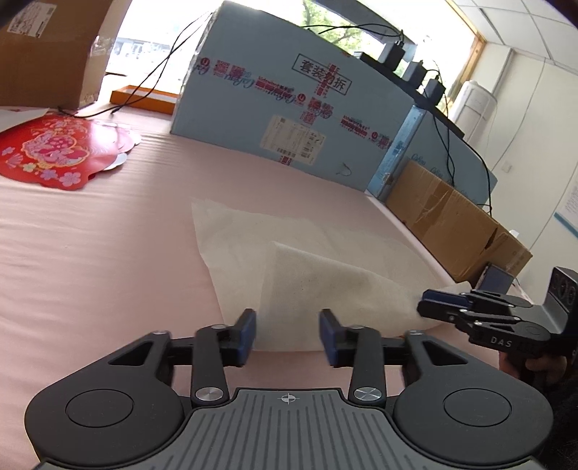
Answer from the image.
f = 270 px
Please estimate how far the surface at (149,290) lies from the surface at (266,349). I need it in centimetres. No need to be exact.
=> Looks like 8 centimeters.
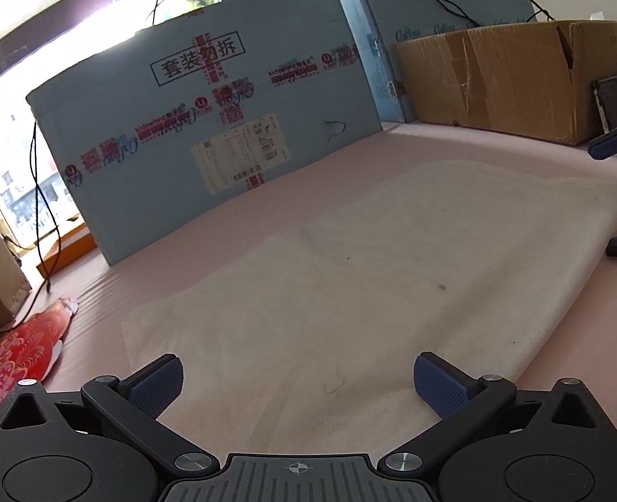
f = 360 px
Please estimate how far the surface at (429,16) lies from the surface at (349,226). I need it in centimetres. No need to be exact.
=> Looks like 48 centimeters.
